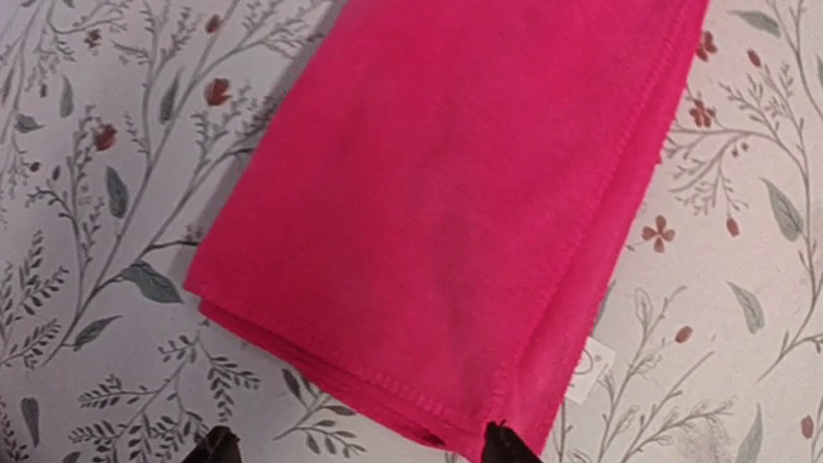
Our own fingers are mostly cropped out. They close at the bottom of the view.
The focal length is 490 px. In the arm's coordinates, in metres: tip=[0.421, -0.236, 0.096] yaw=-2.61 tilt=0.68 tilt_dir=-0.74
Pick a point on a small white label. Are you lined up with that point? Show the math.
Small white label: at (598, 357)
Going straight down, the gripper lands at: (413, 385)
Error right in the image ≈ 0.072 m
Error up in the image ≈ 0.006 m
Image right, in the arm's axes = (cos(yaw), sin(yaw)) = (cos(-2.61), sin(-2.61)) = (-0.862, -0.507)
Image up, in the arm's axes = (-sin(yaw), cos(yaw)) = (0.507, -0.862)
Move = error right · image right + error up · image up = 0.072 · (-0.862, -0.507) + 0.006 · (0.507, -0.862) = (-0.059, -0.042) m
Target = tip + move = (0.421, -0.236) + (-0.059, -0.042) = (0.362, -0.278) m
Distance to move = √((-0.059)² + (-0.042)²) = 0.072 m
Lined up (within 0.02 m)? 0.072 ≥ 0.02, so no
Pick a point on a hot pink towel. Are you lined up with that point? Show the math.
Hot pink towel: at (416, 238)
Going straight down, the gripper lands at: (413, 385)
Error right in the image ≈ 0.002 m
Error up in the image ≈ 0.055 m
Image right, in the arm's axes = (cos(yaw), sin(yaw)) = (cos(-2.61), sin(-2.61)) = (-0.862, -0.507)
Image up, in the arm's axes = (-sin(yaw), cos(yaw)) = (0.507, -0.862)
Move = error right · image right + error up · image up = 0.002 · (-0.862, -0.507) + 0.055 · (0.507, -0.862) = (0.026, -0.048) m
Target = tip + move = (0.421, -0.236) + (0.026, -0.048) = (0.447, -0.284) m
Distance to move = √(0.026² + (-0.048)²) = 0.055 m
Lined up (within 0.02 m)? 0.055 ≥ 0.02, so no
